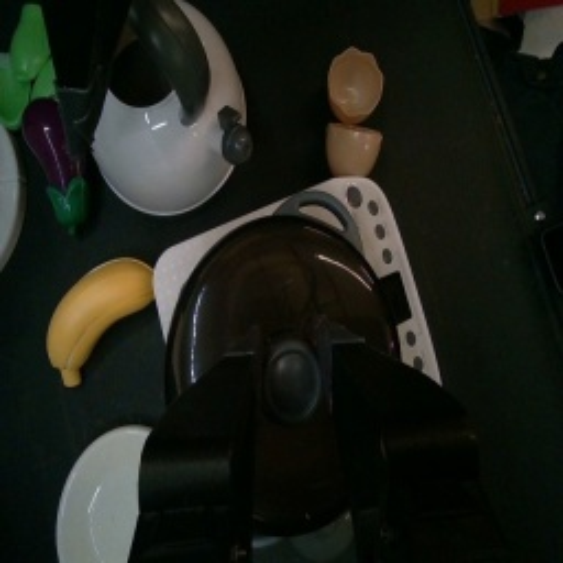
Estimate how far from the lens pixel <1, 377> is. Tell me briefly. Relative to the camera, pixel <1, 377> sits at a depth of 10.8 inches.
Estimate depth: pixel <196, 223>. Tell me briefly. The depth of pixel <196, 223> is 11.4 inches.
How far back from the lens is pixel <152, 348>? Tell me briefly. Relative to the camera, pixel <152, 348> sits at a depth of 10.9 inches.
what depth is pixel <141, 392> at
Tell me briefly. The camera sees pixel <141, 392> at a depth of 10.8 inches.
